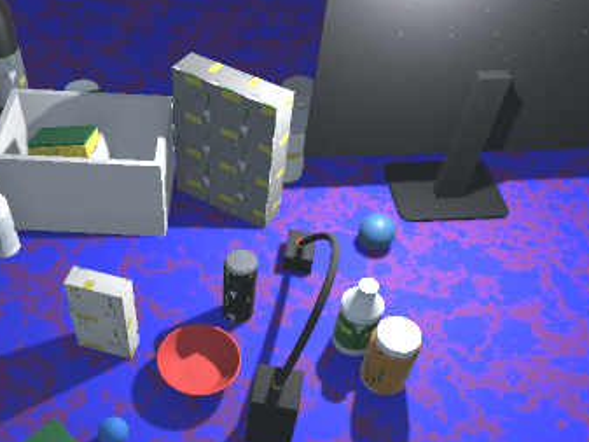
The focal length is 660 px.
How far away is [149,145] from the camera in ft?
4.310

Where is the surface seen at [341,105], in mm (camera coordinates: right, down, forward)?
(80, -199, 1197)

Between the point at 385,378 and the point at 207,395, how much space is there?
0.270 m

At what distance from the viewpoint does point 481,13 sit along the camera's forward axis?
3.666 ft

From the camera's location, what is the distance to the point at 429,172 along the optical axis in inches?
55.88

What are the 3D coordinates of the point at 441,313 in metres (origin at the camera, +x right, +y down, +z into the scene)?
(0.252, 0.161, 1.168)

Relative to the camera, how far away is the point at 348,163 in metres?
1.431

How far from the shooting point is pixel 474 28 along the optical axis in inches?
44.70

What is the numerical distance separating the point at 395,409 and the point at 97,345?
0.482m

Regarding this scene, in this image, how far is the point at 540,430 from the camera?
1.025m

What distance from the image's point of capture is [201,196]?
1.300 meters

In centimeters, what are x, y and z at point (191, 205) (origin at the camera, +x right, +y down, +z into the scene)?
(-20.2, -3.1, 129.4)

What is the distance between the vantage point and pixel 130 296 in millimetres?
955

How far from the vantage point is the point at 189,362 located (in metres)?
1.034
